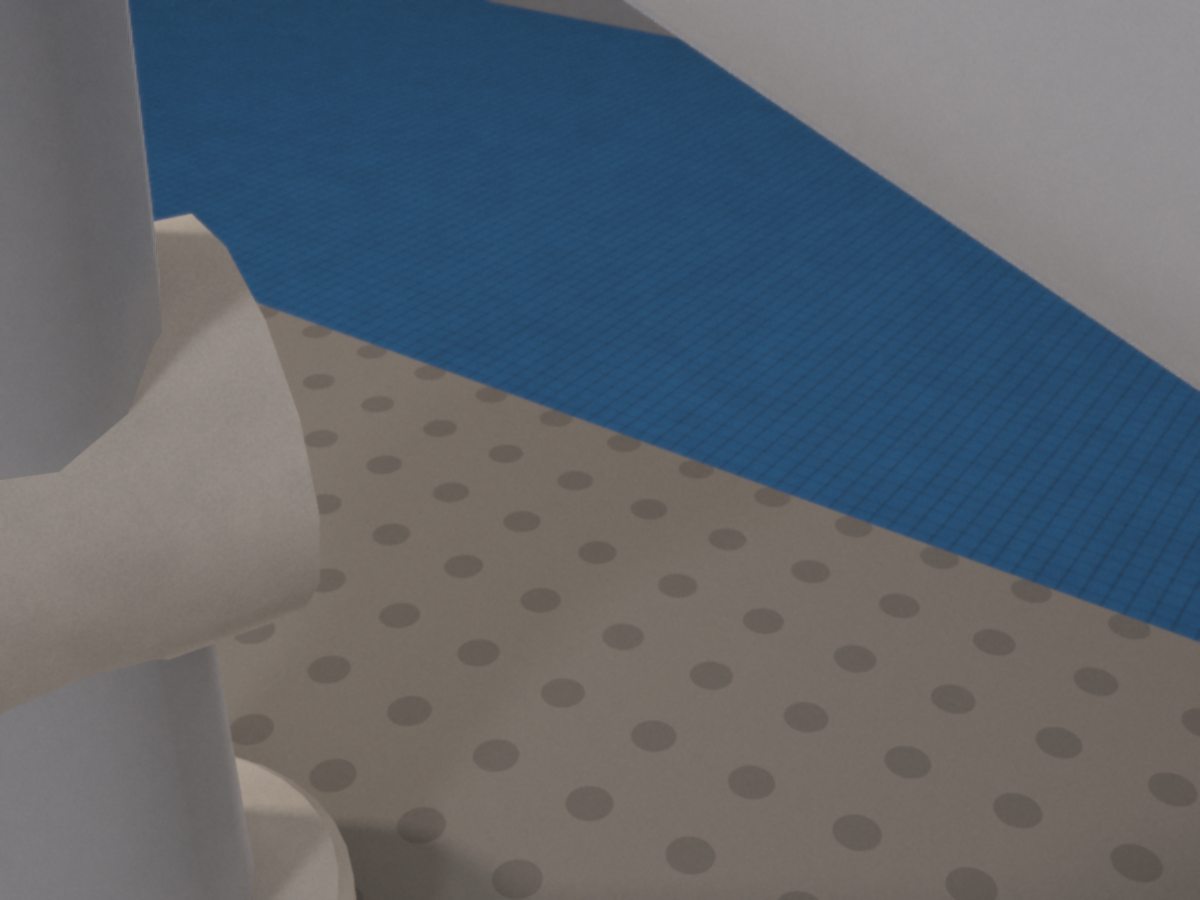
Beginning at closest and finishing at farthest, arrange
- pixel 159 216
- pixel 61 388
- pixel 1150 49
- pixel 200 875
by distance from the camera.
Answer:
1. pixel 1150 49
2. pixel 61 388
3. pixel 200 875
4. pixel 159 216

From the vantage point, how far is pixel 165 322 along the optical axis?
12.15 inches

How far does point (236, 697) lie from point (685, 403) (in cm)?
160.8

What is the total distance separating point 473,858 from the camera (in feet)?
1.541

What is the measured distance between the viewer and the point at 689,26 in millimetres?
158

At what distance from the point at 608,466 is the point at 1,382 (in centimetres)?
41.6

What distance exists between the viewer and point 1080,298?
154mm

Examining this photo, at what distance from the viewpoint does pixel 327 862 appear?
423 mm

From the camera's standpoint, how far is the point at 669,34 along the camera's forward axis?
3.711m

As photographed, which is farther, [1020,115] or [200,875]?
[200,875]

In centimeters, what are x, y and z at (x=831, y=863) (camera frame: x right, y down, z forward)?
(7.5, 13.4, 46.9)

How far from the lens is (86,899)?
35.4 centimetres

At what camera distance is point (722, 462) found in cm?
197.8

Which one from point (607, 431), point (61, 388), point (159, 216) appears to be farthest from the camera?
point (159, 216)

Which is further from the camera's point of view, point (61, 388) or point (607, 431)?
point (607, 431)

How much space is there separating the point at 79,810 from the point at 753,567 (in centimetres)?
32.6

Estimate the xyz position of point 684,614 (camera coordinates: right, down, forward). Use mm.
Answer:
(34, 66, 578)

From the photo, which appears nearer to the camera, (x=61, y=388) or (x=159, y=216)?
(x=61, y=388)

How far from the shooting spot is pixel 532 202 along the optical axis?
276.2 centimetres

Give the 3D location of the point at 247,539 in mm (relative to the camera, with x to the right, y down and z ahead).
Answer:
(-77, 19, 315)

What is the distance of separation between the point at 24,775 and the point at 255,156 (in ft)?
9.112

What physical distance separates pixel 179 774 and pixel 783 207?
2.495m
